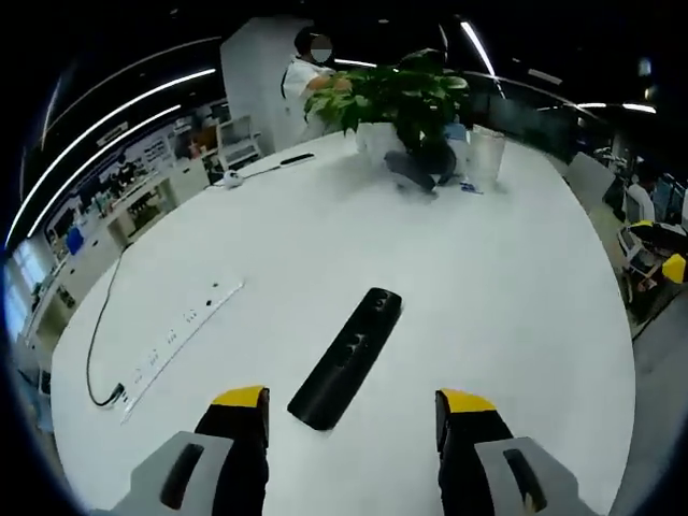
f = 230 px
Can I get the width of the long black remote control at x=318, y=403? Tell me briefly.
Probably around 4.1 cm.
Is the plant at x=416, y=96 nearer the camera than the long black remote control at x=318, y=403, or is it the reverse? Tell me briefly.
Pretty sure it's the long black remote control.
